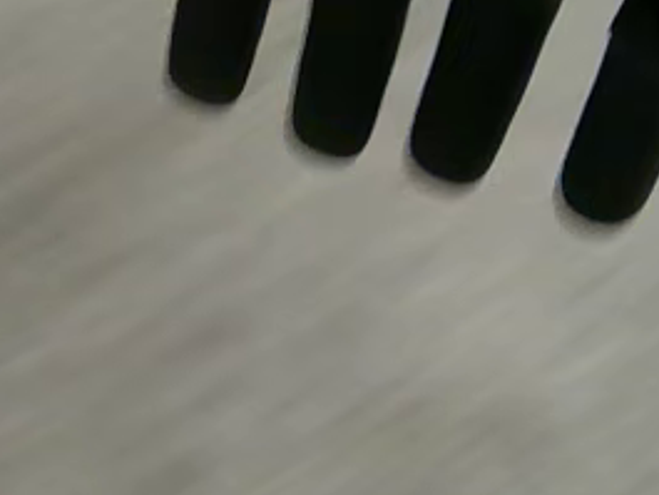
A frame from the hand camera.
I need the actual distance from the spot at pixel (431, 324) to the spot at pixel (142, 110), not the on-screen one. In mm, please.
About 215mm

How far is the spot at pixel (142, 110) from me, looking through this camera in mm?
About 597mm

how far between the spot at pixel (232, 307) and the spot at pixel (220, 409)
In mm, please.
About 60mm

